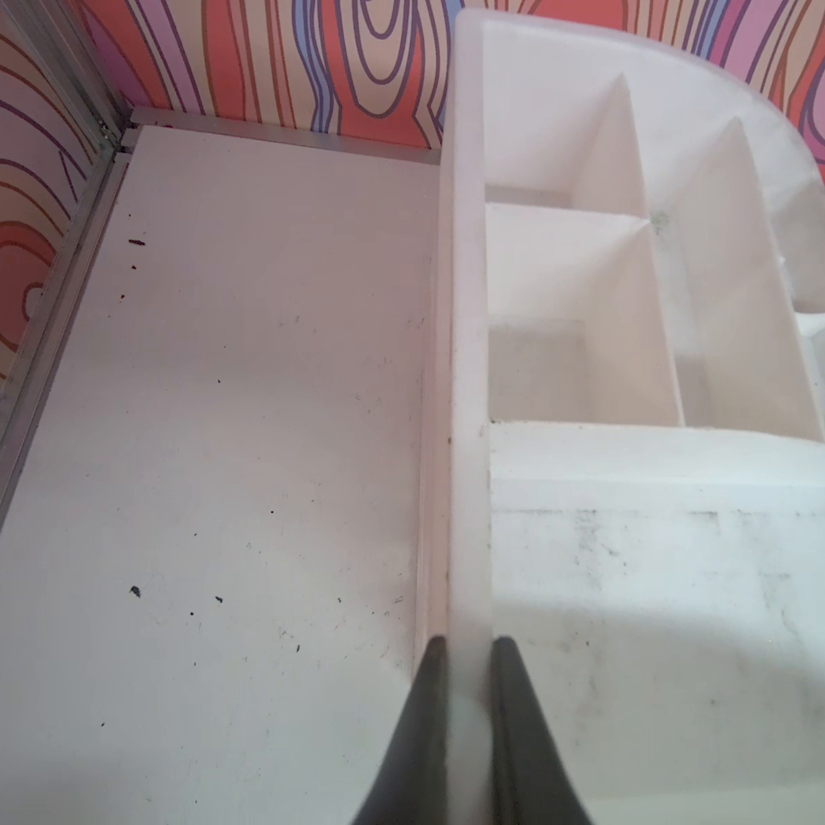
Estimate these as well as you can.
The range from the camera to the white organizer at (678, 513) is 6.5 in.
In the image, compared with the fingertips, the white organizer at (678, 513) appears higher.
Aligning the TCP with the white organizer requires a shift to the right.
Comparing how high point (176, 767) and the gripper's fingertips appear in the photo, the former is lower.
